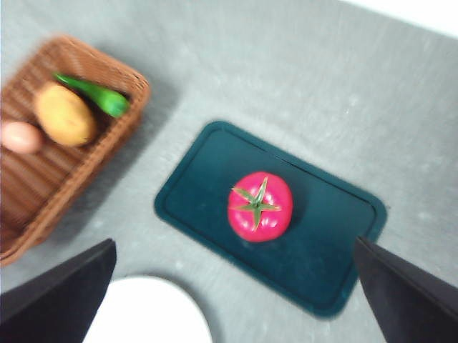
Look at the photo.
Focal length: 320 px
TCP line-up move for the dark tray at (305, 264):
right by 3.3 inches and down by 6.8 inches
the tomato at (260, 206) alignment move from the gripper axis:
right by 1.1 inches and down by 3.6 inches
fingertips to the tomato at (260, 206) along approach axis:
8.2 inches
